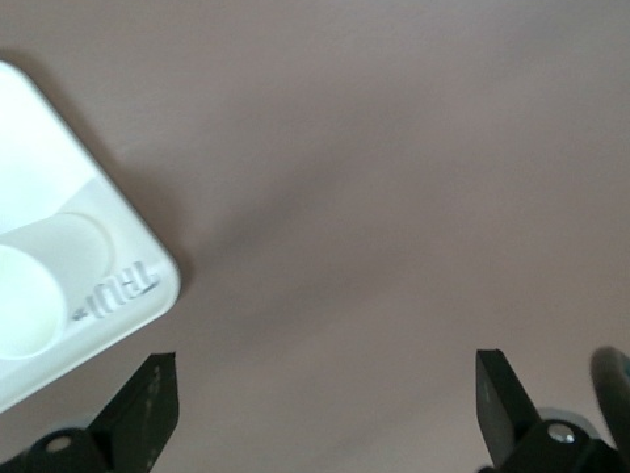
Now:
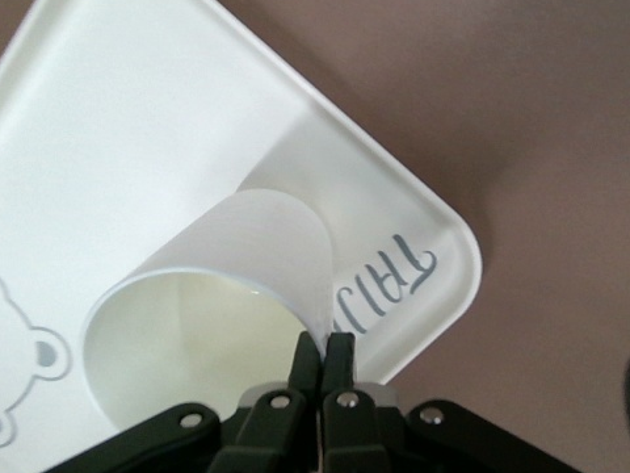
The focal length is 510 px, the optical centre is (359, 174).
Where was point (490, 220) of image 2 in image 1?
[193, 264]
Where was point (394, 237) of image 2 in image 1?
[136, 262]
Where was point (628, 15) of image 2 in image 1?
[280, 176]
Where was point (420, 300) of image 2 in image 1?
[142, 301]
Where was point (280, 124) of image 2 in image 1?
[78, 184]
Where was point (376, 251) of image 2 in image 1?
[124, 267]
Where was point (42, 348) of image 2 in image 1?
out of view
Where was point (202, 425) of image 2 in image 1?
on the gripper
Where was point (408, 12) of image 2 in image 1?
[165, 143]
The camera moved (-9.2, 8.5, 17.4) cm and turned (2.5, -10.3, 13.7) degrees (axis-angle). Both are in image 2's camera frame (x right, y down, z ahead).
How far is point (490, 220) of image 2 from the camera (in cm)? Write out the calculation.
Match in image 1: (193, 264)
Lens distortion: small
Corrected for the turn = (193, 264) rotated by (-2.5, 10.3, -13.7) degrees = (315, 308)
Shift in x = 315 - 490 = -175 px
Pixels from centre = 315 - 359 = -44 px
Depth = (focal length * move right - pixels from centre * move ahead) / shift = (510 * (-9.2) - (-44) * 17.4) / (-175) = (-4692 - (-765.6)) / (-175) = -3926.4 / (-175) = 22.4 cm
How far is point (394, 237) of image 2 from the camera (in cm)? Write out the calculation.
Match in image 1: (136, 262)
Lens distortion: small
Corrected for the turn = (136, 262) rotated by (-2.5, 10.3, -13.7) degrees = (264, 317)
Shift in x = 264 - 394 = -130 px
Pixels from centre = 264 - 359 = -95 px
Depth = (focal length * move right - pixels from centre * move ahead) / shift = (510 * (-9.2) - (-95) * 17.4) / (-130) = (-4692 - (-1653)) / (-130) = -3039 / (-130) = 23.4 cm
